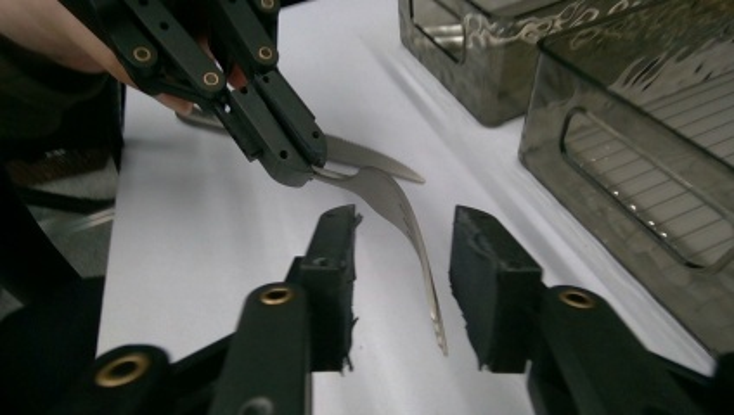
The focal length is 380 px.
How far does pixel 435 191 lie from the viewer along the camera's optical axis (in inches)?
9.15

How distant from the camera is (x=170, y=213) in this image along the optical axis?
10.06 inches

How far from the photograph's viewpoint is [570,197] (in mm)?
201

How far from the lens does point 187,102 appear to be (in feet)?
0.487

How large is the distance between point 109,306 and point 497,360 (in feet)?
0.735

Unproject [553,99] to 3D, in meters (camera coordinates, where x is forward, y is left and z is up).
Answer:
(0.184, -0.092, 0.053)

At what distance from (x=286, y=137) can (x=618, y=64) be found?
19.8 cm

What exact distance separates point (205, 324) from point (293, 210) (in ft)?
0.273

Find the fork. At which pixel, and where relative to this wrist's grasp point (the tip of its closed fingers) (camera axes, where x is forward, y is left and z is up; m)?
[393, 208], offset (0.115, -0.008, 0.006)

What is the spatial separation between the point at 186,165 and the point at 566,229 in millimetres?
263

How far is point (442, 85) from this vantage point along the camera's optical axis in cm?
30.0

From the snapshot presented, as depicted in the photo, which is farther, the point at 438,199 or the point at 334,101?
the point at 334,101

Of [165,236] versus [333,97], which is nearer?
[165,236]

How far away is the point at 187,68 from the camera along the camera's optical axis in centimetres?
12.9

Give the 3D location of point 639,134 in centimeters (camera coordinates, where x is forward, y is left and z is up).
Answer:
(14.4, -10.5, 2.8)

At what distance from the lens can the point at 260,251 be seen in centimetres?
22.4

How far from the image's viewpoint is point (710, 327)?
148 millimetres
